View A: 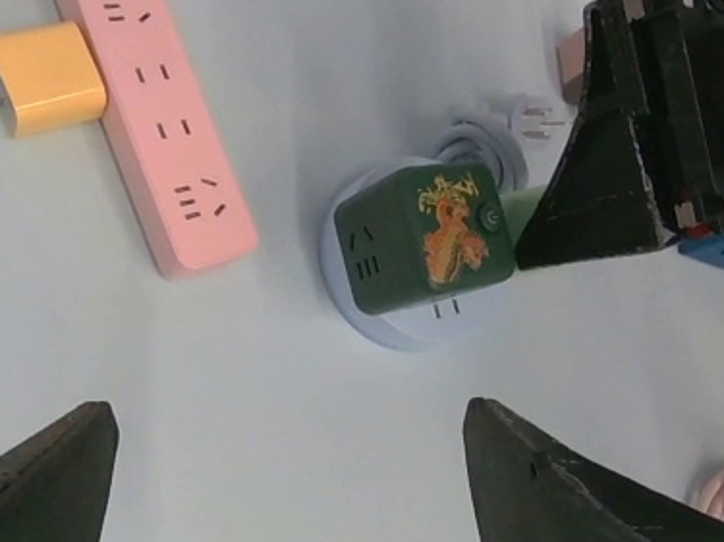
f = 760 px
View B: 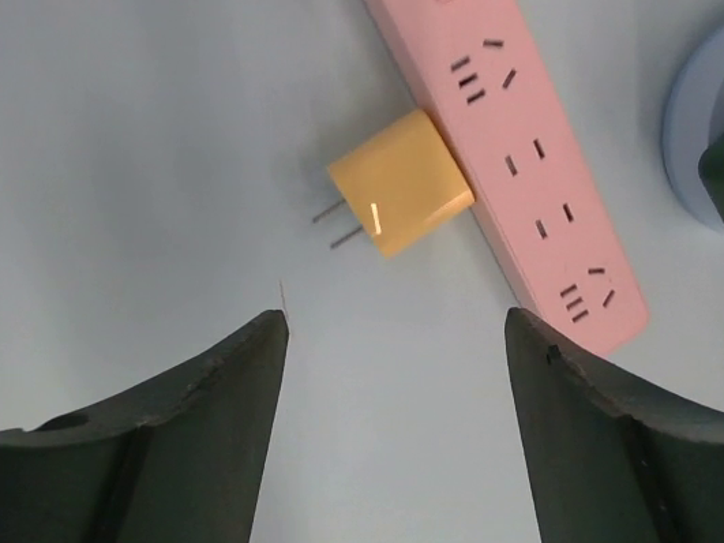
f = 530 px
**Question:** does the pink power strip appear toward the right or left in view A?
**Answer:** left

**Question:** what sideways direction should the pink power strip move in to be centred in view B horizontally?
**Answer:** left

